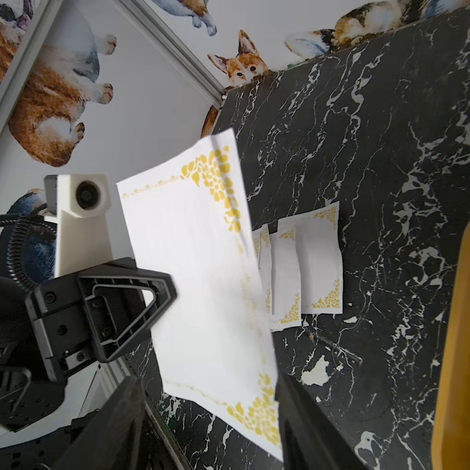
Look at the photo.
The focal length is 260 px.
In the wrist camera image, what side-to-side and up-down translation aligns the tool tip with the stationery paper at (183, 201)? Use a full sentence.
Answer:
You point straight at the stationery paper at (183, 201) after moving 1.6 centimeters left and 4.2 centimeters up.
